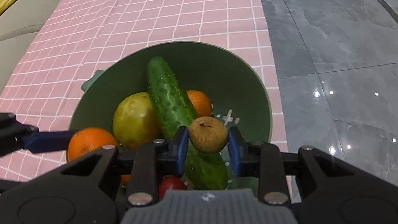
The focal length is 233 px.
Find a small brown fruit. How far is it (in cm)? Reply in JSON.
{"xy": [208, 134], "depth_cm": 12.8}
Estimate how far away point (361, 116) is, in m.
0.652
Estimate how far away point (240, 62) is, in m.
0.225
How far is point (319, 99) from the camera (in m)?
0.731
